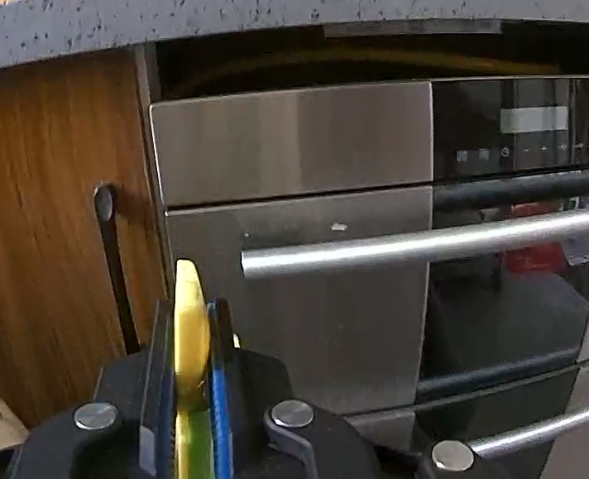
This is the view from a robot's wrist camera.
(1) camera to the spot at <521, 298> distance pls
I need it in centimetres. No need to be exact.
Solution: That's 43 centimetres.
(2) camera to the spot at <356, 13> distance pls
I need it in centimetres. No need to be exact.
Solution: That's 29 centimetres.
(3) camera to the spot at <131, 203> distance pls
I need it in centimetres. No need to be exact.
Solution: That's 35 centimetres.
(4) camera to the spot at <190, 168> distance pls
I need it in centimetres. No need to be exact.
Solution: That's 34 centimetres.
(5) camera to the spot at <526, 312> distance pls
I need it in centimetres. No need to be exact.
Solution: That's 44 centimetres.
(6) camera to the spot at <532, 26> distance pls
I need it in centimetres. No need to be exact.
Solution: That's 44 centimetres.
